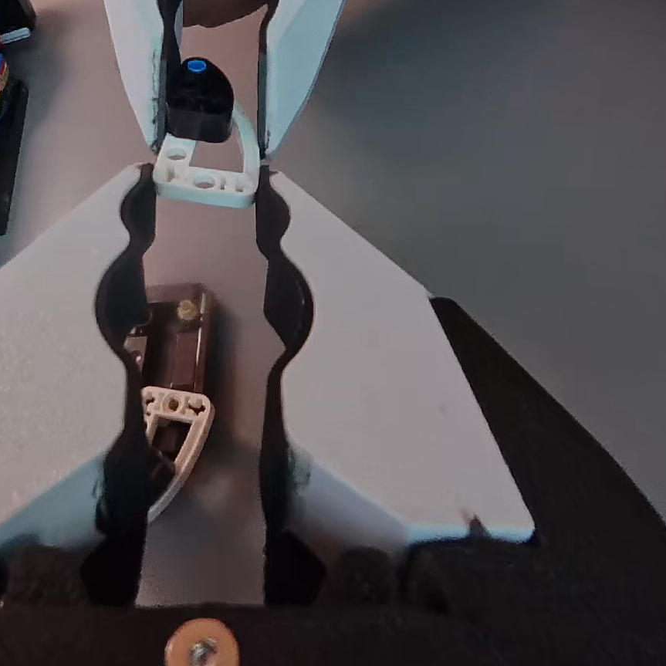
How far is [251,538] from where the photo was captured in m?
0.171

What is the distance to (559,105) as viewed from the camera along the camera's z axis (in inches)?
9.07

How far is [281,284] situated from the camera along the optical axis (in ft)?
0.354

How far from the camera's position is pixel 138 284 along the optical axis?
0.331 ft

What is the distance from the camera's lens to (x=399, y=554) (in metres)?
0.070

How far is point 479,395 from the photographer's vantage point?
86 millimetres

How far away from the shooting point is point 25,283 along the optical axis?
0.292ft

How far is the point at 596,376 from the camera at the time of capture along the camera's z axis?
18.4cm

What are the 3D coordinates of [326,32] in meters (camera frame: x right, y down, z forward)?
(-0.002, -0.072, 0.141)

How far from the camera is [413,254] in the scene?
0.207m

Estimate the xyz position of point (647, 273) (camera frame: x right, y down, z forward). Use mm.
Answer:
(85, -20, 196)
